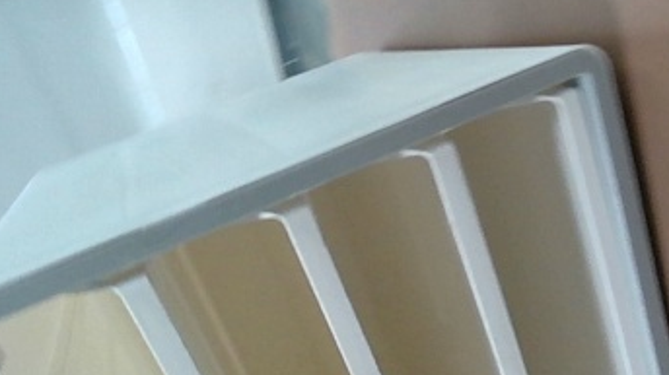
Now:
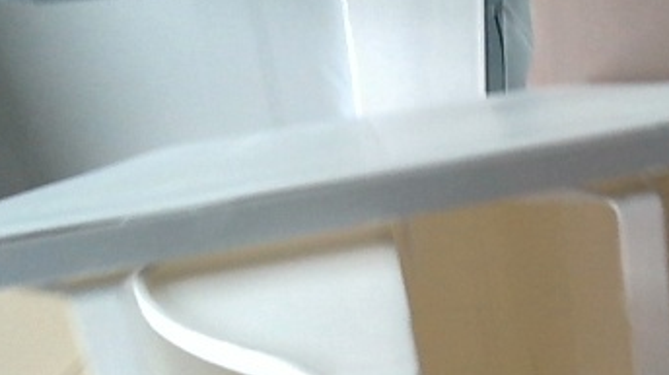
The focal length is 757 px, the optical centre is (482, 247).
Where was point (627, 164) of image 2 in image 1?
[429, 130]
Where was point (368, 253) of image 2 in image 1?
[293, 216]
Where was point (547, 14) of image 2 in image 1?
out of view
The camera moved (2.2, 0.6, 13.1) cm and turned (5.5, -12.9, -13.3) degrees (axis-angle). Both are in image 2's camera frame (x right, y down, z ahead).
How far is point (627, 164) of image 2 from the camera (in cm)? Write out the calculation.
Same point in image 1: (429, 130)
Lens distortion: small
Without the rotation = (429, 130) rotated by (-5.5, 12.9, 13.3) degrees = (619, 213)
Disparity in y = 213 - 164 = 49 px
Pixels from centre = 213 - 247 = -34 px
Depth = (focal length * move down - pixels from centre * move ahead) / disparity = (757 * 0.6 - (-34) * 13.1) / 49 = (454.2 - (-445.4)) / 49 = 899.6 / 49 = 18.4 cm
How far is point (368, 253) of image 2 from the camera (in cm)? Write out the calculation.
Same point in image 1: (293, 216)
Lens distortion: small
Without the rotation = (293, 216) rotated by (-5.5, 12.9, 13.3) degrees = (469, 266)
Disparity in x = 469 - 368 = 101 px
Pixels from centre = 469 - 482 = -13 px
Depth = (focal length * move right - pixels from centre * move ahead) / disparity = (757 * 2.2 - (-13) * 13.1) / 101 = (1665.4 - (-170.3)) / 101 = 1835.7 / 101 = 18.2 cm
